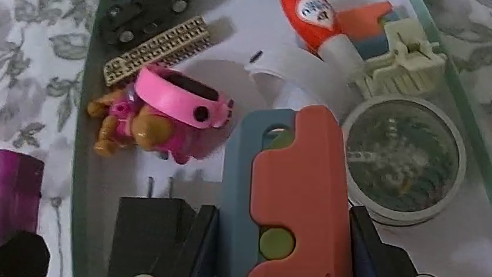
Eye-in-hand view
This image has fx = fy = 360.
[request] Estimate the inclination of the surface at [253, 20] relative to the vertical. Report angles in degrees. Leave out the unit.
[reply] 90
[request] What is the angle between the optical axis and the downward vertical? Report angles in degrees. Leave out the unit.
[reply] 24
